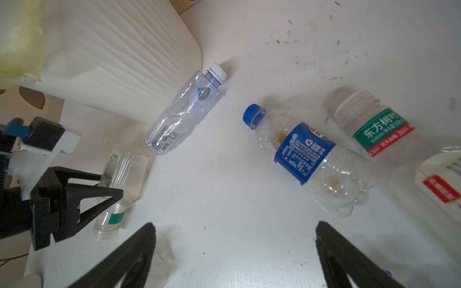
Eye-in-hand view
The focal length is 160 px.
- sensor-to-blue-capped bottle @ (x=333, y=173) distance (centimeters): 15
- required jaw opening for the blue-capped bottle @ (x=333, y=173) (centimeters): 5
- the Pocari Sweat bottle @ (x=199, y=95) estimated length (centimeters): 18
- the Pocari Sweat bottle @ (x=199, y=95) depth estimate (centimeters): 27
